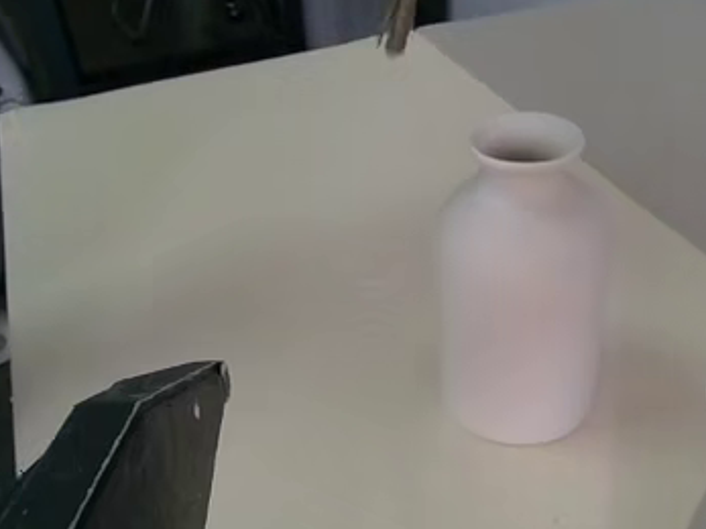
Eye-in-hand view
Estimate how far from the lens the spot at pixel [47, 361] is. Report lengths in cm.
The depth is 43.6 cm.
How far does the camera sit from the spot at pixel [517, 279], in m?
Its depth is about 0.316 m.
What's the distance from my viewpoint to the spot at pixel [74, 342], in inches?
About 17.7 in.
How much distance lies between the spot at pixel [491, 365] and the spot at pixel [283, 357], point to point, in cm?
Around 12.6 cm.
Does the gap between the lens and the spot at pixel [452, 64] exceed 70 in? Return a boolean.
False
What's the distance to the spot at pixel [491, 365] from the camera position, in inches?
It's roughly 13.6 in from the lens.
